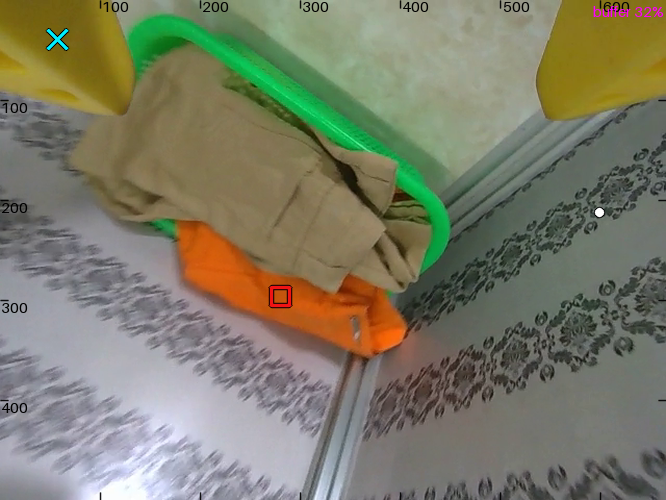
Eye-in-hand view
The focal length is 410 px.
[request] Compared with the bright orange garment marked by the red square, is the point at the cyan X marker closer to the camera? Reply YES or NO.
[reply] YES
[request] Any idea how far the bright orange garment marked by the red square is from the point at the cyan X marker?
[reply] 0.440 m
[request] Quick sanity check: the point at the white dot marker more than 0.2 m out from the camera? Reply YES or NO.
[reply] YES
